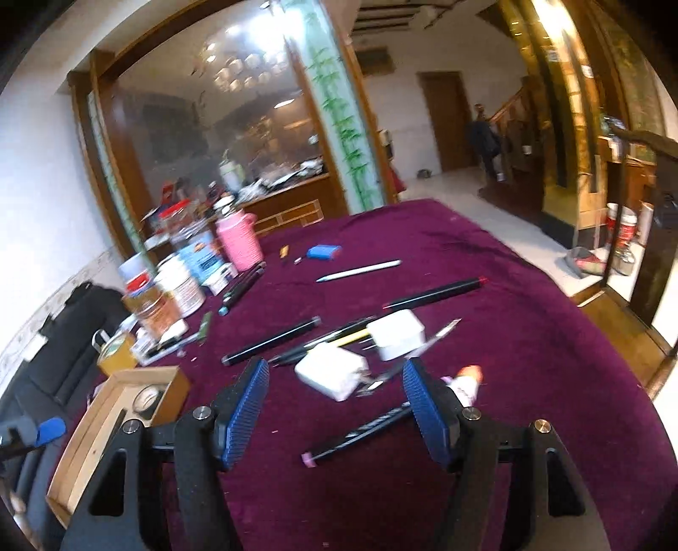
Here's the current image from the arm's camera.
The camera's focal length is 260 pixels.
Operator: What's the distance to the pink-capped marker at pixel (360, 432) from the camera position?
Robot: 19.9 cm.
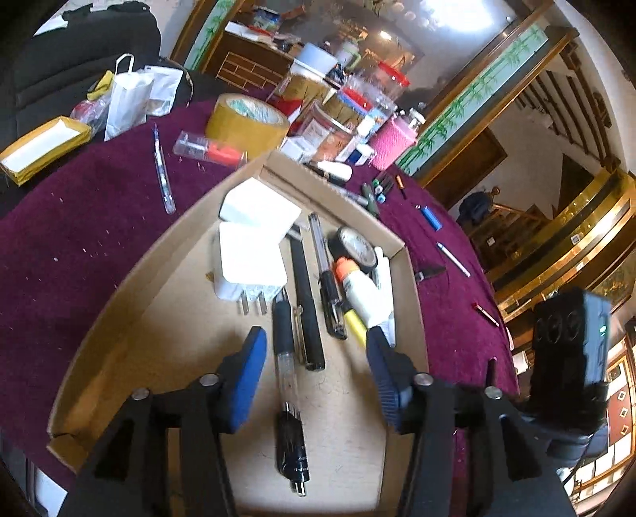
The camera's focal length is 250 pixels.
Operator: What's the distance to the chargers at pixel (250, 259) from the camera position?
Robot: 15.9 cm.
